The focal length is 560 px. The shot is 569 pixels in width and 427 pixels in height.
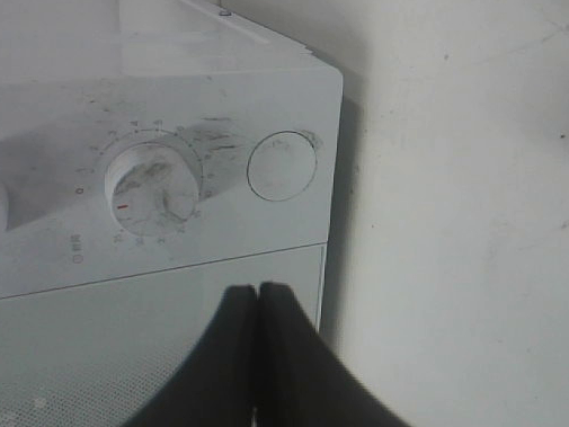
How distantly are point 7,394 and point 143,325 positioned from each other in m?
0.067

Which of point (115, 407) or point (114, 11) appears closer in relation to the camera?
point (115, 407)

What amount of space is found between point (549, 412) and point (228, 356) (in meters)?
0.151

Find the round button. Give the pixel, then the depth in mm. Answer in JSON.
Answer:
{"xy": [283, 167], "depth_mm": 265}

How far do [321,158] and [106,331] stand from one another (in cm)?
13.1

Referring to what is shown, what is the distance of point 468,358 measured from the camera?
9.07 inches

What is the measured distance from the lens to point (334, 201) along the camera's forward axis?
0.319 m

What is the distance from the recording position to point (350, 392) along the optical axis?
8.0cm

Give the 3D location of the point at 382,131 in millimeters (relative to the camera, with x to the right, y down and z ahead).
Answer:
(46, -39, 265)

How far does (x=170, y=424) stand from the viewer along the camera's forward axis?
6.9 cm

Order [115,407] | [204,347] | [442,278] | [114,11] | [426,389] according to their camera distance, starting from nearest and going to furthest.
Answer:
[204,347], [442,278], [426,389], [115,407], [114,11]

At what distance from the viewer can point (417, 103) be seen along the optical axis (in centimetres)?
23.8

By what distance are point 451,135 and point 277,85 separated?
0.253 feet

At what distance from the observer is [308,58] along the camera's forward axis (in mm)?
266

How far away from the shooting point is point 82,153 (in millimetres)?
225

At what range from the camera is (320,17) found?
30.8 cm

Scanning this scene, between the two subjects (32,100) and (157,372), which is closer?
(32,100)

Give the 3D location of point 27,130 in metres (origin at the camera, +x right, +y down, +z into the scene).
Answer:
(-0.099, -0.032, 0.212)
